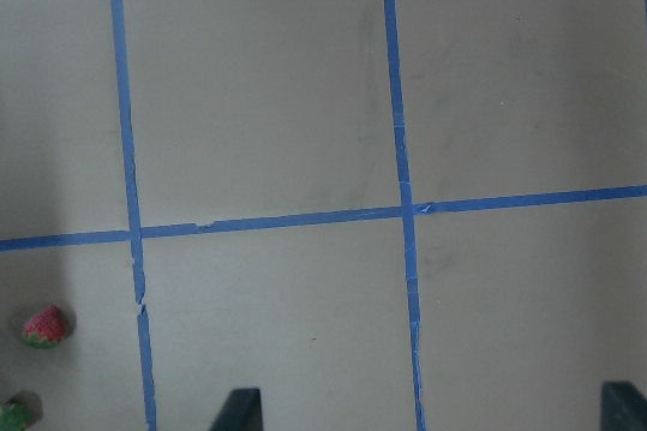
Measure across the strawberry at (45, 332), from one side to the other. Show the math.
Real size ≈ 3.1 cm
Edge pixels: (36, 315), (54, 346)
Size in the image = √((54 − 36)² + (346 − 315)²) = 36 px
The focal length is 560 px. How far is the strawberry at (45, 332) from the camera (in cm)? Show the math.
Depth = focal length × real size ÷ size in the image = 560 × 3.1 ÷ 36 = 48.2 cm
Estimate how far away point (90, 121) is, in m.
0.495
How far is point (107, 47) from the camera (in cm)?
49.5
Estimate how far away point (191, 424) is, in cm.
50.1
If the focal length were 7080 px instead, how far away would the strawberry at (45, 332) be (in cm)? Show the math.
Depth = focal length × real size ÷ size in the image = 7080 × 3.1 ÷ 36 = 609.7 cm
